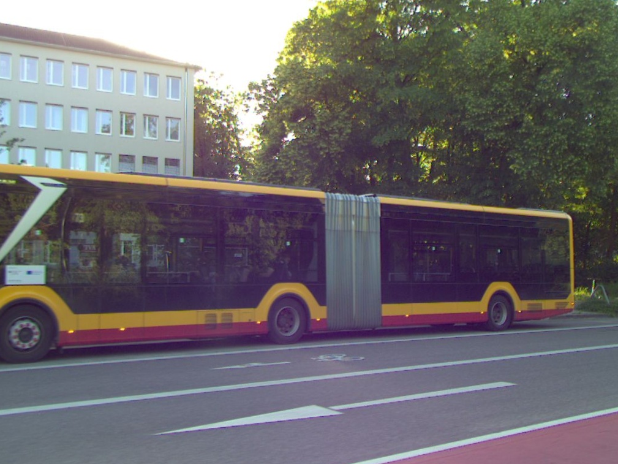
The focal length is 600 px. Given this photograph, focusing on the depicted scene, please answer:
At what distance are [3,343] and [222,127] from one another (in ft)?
166

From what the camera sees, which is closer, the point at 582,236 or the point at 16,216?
the point at 16,216

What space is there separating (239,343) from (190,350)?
142 centimetres

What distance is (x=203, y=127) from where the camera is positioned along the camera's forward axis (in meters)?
59.6

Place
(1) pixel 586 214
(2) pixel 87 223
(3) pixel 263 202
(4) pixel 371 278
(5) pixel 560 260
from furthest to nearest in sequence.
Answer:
(1) pixel 586 214 → (5) pixel 560 260 → (4) pixel 371 278 → (3) pixel 263 202 → (2) pixel 87 223

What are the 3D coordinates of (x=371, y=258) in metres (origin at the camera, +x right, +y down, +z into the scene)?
(1.44, 0.60, 14.11)

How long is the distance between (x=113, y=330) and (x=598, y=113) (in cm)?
1836

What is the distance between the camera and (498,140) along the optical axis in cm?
2519

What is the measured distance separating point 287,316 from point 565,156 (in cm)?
1392

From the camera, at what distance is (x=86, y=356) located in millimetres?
9827

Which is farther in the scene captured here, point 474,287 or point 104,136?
point 104,136

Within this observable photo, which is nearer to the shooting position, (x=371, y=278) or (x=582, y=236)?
(x=371, y=278)

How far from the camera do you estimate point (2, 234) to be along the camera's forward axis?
1116 centimetres

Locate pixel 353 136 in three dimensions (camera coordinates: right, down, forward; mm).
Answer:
(1907, -3974, 26433)

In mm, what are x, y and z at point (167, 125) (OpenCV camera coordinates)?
(-11435, -8269, 48349)

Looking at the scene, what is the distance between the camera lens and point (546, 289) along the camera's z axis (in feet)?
57.0

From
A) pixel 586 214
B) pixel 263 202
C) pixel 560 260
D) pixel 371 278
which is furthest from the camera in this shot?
pixel 586 214

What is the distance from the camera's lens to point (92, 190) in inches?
411

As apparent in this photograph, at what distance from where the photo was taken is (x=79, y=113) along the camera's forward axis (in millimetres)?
45776

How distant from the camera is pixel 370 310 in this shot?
46.0 feet

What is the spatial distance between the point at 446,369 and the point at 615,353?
3610 mm

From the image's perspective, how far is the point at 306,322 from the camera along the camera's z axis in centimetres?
1290

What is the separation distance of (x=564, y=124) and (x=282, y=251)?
1369 cm
